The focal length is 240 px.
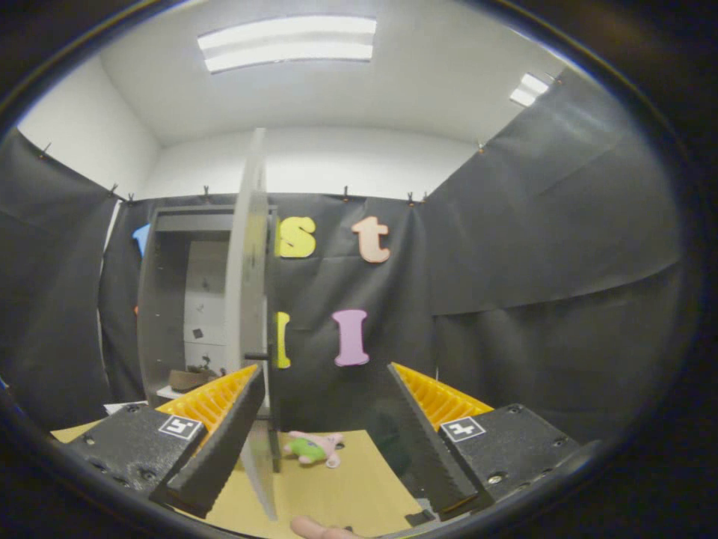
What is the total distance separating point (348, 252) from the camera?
1.170 meters

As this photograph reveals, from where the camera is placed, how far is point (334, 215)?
121.4 centimetres

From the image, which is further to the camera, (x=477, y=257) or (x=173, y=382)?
(x=477, y=257)

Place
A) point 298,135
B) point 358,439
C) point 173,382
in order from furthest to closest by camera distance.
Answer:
point 298,135 > point 358,439 > point 173,382

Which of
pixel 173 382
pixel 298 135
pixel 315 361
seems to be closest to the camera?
pixel 173 382

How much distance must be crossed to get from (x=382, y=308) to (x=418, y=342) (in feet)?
0.905

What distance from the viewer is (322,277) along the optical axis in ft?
3.650

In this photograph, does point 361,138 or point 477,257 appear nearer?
point 477,257

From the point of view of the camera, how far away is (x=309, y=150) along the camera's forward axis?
1.411 meters

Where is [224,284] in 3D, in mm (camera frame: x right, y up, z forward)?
(-491, -65, 784)

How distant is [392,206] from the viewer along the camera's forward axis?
129.0cm

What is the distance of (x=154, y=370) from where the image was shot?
453mm

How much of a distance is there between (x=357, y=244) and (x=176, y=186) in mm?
1398

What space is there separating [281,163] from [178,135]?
45.35 inches

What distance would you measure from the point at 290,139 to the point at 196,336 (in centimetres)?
154.0

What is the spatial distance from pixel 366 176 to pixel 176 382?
1518 mm

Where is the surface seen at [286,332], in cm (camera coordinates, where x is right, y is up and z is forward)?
(-32.1, -32.4, 101.7)

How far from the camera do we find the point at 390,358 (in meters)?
1.089

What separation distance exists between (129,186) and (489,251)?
2.199 meters

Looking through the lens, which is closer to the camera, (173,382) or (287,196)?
(173,382)

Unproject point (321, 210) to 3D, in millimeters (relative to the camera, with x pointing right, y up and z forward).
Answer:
(-189, 350, 1205)

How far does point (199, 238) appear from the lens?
673mm

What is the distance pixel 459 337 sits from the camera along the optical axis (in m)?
0.975
